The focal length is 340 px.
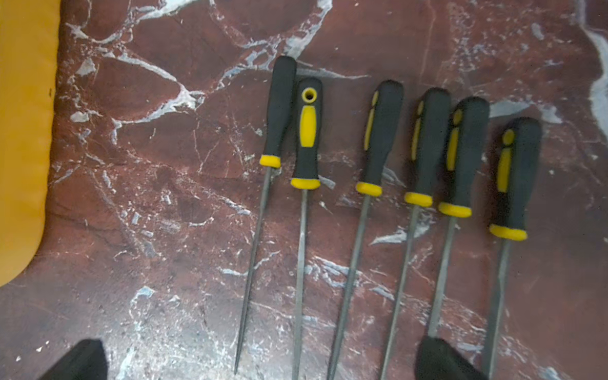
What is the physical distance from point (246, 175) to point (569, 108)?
0.190m

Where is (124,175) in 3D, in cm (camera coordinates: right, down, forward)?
(-11.7, -0.9, 21.1)

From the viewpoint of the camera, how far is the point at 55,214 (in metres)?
0.209

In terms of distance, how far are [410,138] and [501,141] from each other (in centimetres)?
5.1

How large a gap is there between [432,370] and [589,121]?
0.192 metres

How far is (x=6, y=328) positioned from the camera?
208 millimetres

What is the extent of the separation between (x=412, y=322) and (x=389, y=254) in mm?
37

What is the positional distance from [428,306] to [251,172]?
0.409 feet

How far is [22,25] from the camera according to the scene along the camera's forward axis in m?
0.163

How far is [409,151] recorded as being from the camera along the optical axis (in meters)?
0.216

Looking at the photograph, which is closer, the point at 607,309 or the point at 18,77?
the point at 18,77

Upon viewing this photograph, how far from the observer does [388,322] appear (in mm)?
213

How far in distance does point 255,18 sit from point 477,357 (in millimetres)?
227

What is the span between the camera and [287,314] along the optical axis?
0.212 m

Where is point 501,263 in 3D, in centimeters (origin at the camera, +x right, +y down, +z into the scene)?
(10.4, 3.6, 20.6)

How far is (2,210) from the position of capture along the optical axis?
16.1cm

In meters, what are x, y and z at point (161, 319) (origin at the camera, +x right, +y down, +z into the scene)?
(-0.089, 0.074, 0.210)

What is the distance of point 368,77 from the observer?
21.6 centimetres

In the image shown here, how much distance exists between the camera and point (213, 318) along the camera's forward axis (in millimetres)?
211
